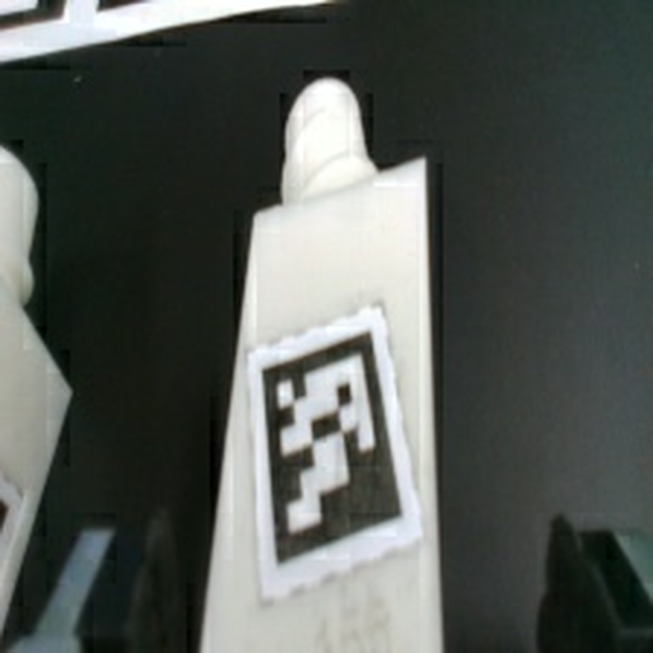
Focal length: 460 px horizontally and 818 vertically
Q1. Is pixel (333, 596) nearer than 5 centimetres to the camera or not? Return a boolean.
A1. false

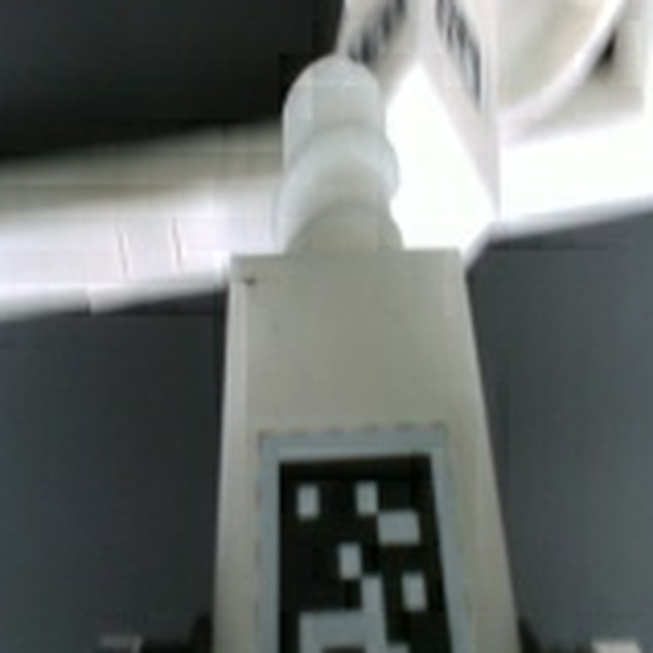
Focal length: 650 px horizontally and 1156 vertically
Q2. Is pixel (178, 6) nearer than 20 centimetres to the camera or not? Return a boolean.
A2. false

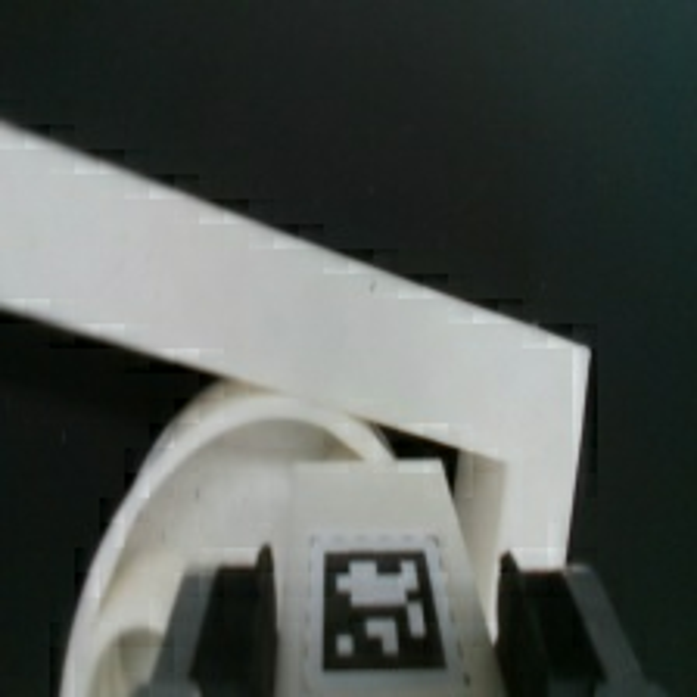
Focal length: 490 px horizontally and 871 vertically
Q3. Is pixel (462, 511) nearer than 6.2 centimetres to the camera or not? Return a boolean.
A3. false

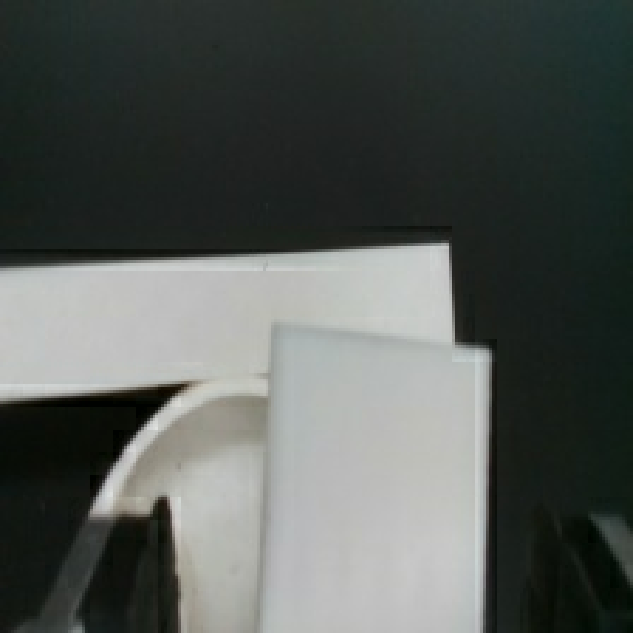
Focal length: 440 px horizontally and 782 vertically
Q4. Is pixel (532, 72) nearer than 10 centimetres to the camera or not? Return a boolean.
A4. false

